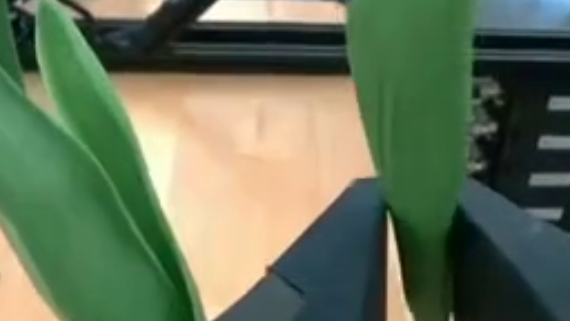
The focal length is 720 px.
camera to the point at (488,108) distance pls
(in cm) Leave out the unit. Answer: 69.3
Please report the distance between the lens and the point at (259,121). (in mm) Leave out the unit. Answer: 597
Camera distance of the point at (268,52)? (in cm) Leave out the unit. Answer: 66.8
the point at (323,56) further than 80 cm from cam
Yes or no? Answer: no
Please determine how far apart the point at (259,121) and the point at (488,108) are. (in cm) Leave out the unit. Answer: 24.1
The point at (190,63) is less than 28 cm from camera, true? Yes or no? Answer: no
